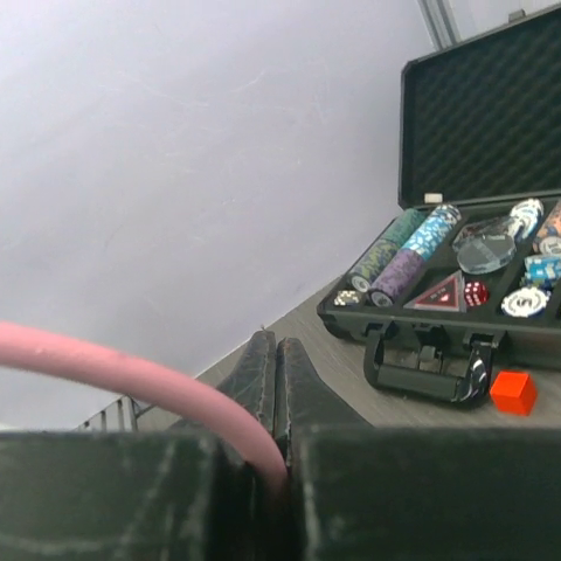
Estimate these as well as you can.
If the open black case at (545,111) were pushed directly away from the centre of the photo, which way would it move in the image, right or left?
=> right
Suppose the image is cut down the middle and the two halves trade places. Would the small red cube at (513,392) then sit in the left-hand half?
=> yes
